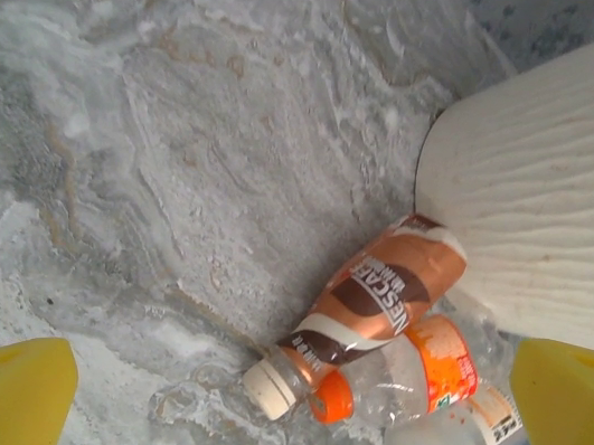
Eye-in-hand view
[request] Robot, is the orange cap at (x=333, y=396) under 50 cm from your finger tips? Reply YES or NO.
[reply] YES.
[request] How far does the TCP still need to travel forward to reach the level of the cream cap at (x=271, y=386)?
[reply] 11 cm.
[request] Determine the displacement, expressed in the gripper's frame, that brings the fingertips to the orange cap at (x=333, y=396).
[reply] Right by 3 cm, down by 16 cm, forward by 12 cm.
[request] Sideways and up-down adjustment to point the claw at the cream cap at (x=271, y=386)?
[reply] Left by 1 cm, down by 13 cm.
